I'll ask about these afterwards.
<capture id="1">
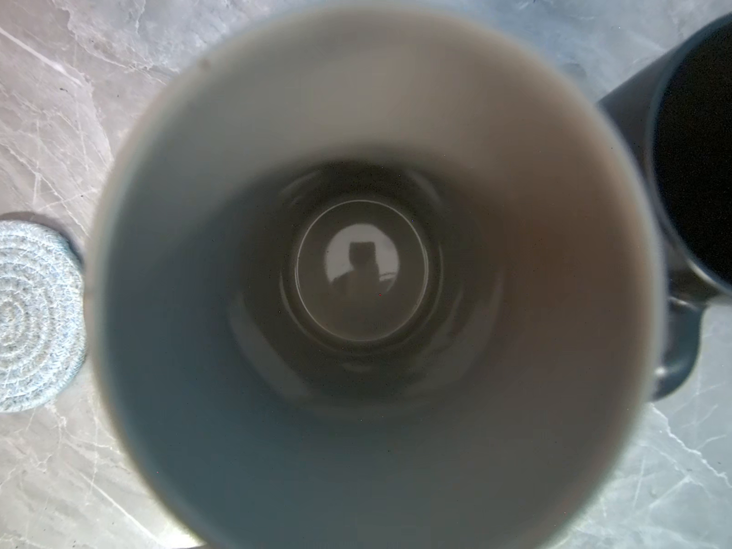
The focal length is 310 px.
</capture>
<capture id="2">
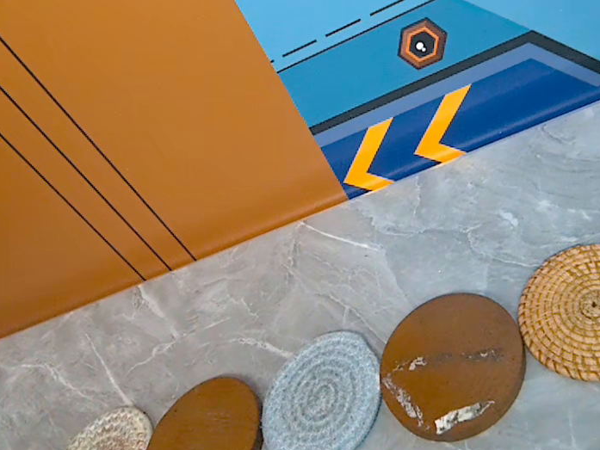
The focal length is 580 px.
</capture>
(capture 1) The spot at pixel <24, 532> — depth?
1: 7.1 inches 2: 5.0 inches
1
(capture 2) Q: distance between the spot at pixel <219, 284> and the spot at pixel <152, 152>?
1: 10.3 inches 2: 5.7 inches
2
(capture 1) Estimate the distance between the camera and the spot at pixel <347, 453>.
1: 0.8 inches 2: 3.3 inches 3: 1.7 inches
2
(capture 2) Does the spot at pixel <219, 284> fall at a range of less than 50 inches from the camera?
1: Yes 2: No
1
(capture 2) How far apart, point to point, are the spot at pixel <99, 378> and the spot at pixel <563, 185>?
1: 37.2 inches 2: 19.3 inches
2
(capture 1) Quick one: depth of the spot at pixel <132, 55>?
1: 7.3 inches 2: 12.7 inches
1
